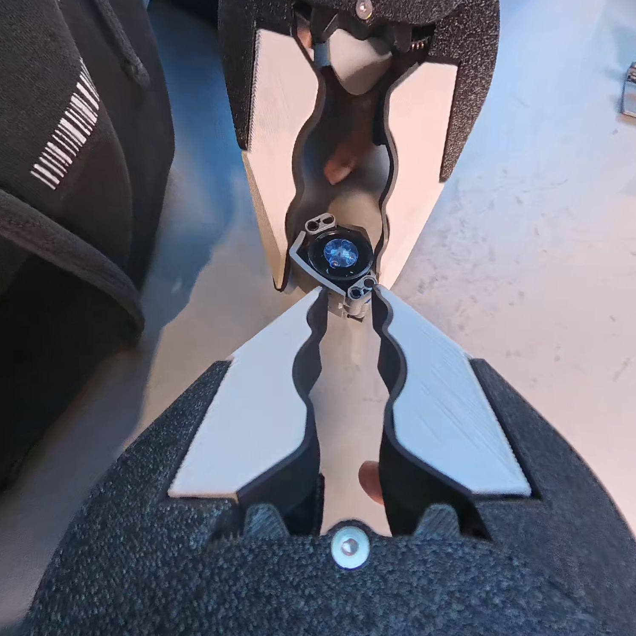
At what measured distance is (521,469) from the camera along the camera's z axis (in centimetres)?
6.2

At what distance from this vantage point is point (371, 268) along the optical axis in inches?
6.31

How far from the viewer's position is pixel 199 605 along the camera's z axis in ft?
0.153

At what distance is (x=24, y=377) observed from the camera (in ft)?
0.514

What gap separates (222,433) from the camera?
76 mm

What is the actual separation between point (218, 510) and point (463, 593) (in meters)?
0.041

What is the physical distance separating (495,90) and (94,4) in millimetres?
218

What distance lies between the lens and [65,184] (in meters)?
0.126

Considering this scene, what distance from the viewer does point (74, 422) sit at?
0.599ft

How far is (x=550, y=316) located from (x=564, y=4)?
0.238 metres

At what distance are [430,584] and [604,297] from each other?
207 millimetres

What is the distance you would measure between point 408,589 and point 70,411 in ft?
0.630

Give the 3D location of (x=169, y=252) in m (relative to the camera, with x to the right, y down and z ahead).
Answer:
(-0.080, -0.036, 0.203)

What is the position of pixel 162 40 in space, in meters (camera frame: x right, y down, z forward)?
(-0.098, -0.180, 0.242)

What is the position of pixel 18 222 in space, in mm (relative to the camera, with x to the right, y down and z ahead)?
(-82, -26, 107)

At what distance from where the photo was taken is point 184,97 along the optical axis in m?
0.229

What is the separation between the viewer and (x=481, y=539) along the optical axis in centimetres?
5.7

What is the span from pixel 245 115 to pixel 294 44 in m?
0.030
